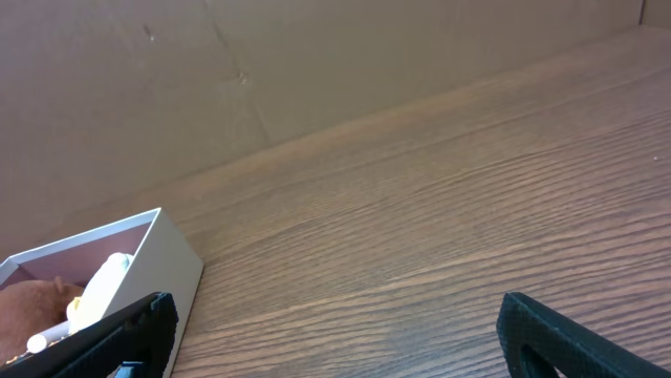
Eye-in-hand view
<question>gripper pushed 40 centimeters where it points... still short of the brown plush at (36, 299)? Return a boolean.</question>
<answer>False</answer>
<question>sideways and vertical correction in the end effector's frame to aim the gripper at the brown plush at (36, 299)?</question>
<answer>The in-plane displacement from the gripper axis to the brown plush at (36, 299) amounts to 0.291 meters to the left and 0.165 meters down.</answer>
